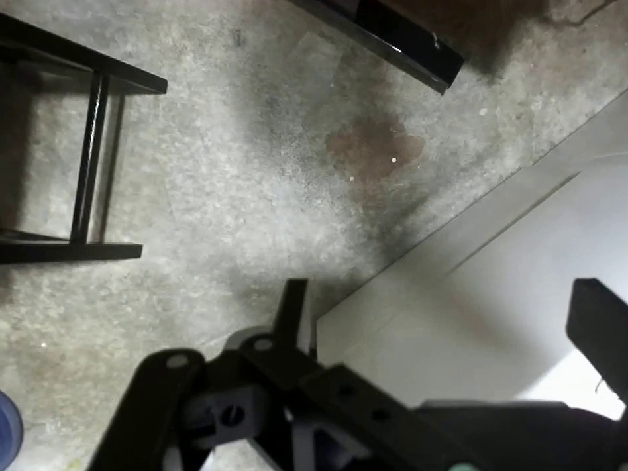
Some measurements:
**What's the straight distance from the spot at pixel (338, 275) over to the spot at pixel (516, 185)?
1: 0.13 metres
2: 0.99 metres
3: 0.51 metres
4: 0.26 metres**
3

**What's the straight distance from the spot at pixel (93, 440) over to the spot at pixel (10, 319)?
1: 0.24 metres
2: 0.38 metres**
2

**What's the straight distance from the spot at pixel (598, 75) over to the spot at pixel (380, 110)?
1: 1.23 metres
2: 5.19 metres
3: 2.52 metres
4: 0.60 metres**
4

